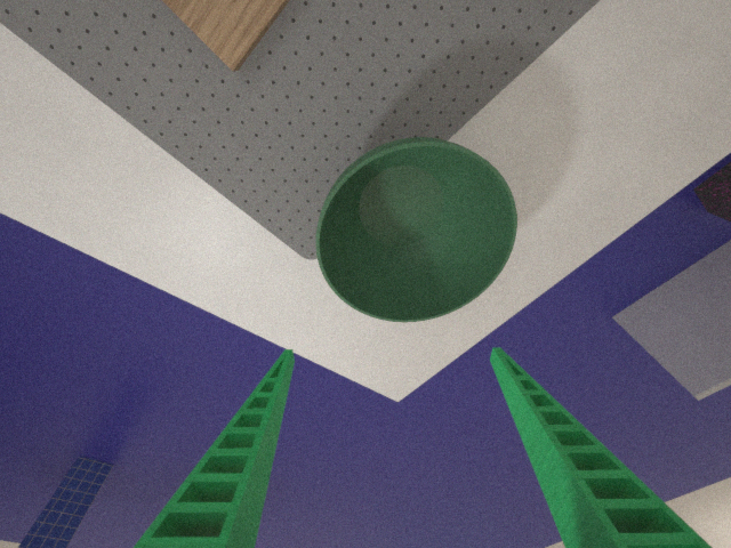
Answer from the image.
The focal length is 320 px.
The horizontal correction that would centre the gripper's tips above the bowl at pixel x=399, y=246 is 34 millimetres.
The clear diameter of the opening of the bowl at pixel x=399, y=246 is 137 millimetres.
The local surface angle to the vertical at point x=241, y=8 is 90°.
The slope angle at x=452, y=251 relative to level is 59°.
